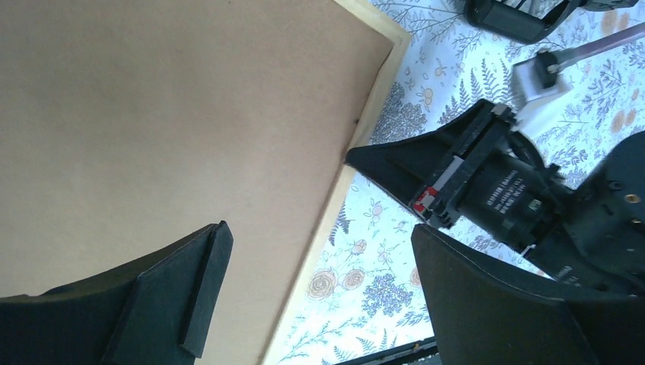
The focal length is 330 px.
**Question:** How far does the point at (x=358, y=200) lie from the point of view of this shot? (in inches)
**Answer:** 13.2

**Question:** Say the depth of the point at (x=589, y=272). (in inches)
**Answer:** 7.7

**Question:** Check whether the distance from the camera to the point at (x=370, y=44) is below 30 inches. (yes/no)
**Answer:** Yes

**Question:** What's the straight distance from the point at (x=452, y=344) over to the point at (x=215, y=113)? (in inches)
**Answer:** 8.4

